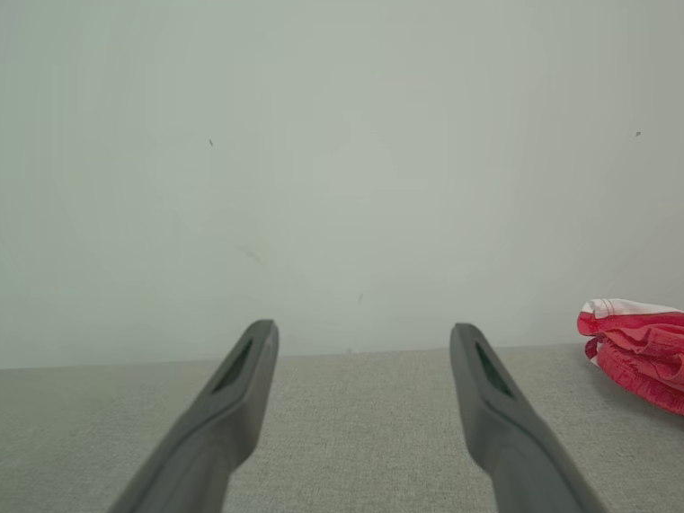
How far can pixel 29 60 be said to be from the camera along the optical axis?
631mm

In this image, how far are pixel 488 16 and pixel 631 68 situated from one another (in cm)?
18.2

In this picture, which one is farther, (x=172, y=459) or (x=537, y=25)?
(x=537, y=25)

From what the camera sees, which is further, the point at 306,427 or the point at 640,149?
the point at 640,149

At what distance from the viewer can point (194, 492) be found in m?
0.069

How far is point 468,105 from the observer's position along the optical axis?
1.815 feet

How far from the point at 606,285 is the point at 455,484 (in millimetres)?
448

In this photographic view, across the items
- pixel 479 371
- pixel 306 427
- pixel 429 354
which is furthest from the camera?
pixel 429 354

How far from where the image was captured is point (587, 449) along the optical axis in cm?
28.2

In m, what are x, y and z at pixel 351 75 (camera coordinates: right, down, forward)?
(0.013, -0.231, 0.570)

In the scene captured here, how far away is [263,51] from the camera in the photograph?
581mm

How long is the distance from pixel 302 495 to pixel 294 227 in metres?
0.416

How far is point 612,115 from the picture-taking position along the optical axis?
1.725ft

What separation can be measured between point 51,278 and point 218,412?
796 mm

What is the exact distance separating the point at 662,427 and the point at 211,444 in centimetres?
34.3

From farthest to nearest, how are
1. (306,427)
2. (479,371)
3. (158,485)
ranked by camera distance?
(306,427), (479,371), (158,485)

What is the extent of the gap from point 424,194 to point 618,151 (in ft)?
0.815

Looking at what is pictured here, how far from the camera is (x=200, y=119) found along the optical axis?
62.0 centimetres

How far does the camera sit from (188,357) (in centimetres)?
73.3

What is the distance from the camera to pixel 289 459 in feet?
1.010

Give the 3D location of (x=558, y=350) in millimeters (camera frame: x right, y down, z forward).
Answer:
(217, 95, 427)

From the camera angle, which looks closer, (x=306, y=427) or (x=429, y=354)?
(x=306, y=427)

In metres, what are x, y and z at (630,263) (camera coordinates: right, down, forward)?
(0.392, 0.010, 0.574)
